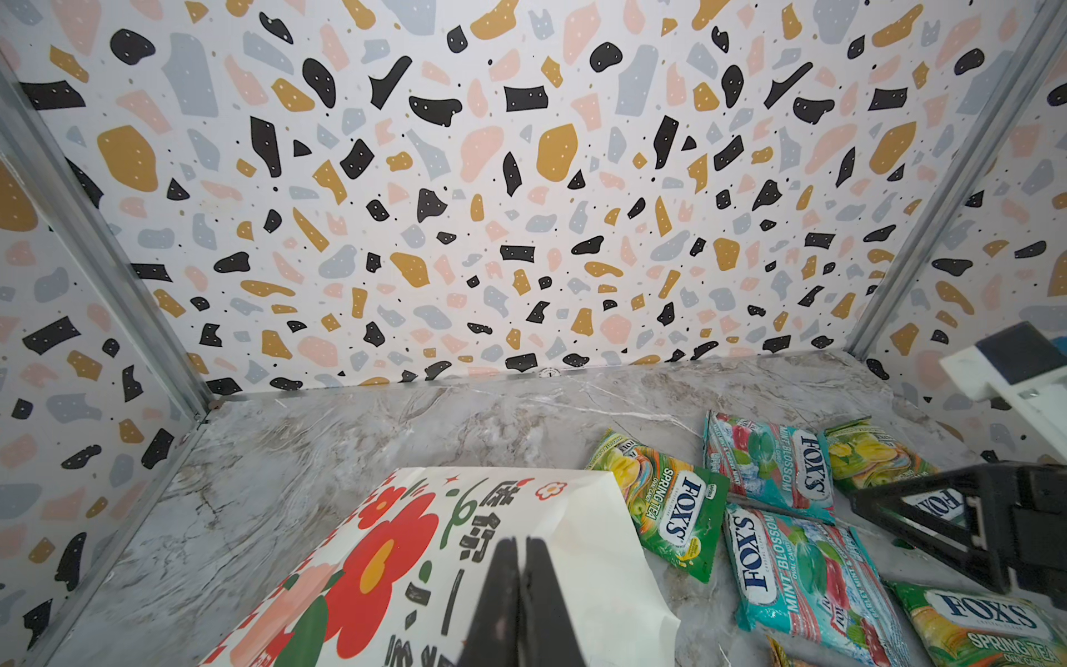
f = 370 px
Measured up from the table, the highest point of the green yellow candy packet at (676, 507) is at 3 centimeters.
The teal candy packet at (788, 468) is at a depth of 46 centimeters.
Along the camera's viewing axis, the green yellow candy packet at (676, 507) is 44 centimeters out.
